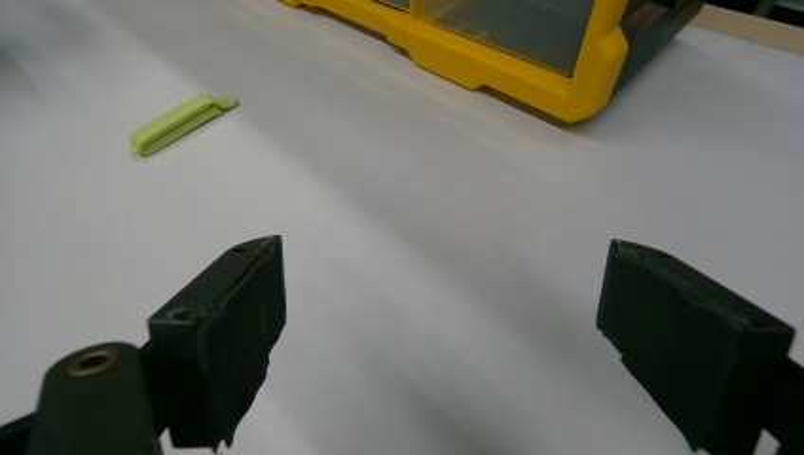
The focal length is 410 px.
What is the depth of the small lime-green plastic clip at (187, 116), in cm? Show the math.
Real size: about 6.2 cm
Edges: (131, 149), (222, 97)
Apparent size = sqrt((222 - 131)^2 + (149 - 97)^2) = 105 px
Depth = focal length * real size / apparent size = 410 * 6.2 / 105 = 24.2 cm
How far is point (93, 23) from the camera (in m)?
0.359
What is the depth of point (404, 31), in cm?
27.2
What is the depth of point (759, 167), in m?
0.208
